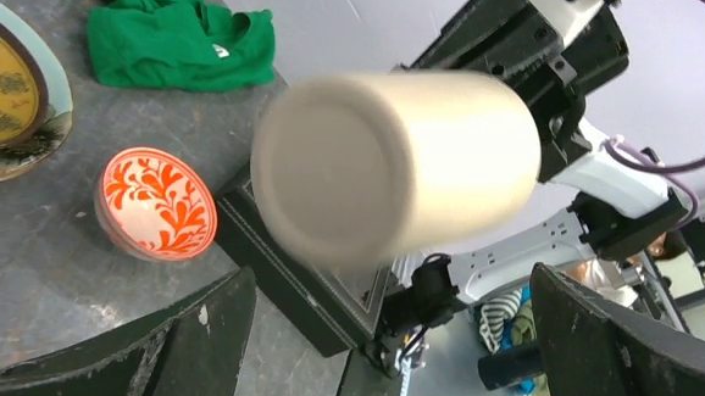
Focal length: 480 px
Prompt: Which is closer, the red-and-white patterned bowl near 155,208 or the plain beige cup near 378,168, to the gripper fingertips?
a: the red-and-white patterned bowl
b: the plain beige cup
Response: b

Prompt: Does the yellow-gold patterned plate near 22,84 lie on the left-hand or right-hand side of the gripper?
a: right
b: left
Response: b

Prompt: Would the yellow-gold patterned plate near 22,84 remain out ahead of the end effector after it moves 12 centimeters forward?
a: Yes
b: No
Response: a

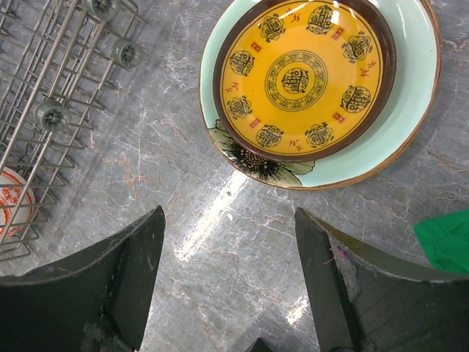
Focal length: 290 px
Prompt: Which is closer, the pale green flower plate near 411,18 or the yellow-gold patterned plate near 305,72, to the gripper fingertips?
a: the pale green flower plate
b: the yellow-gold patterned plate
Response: b

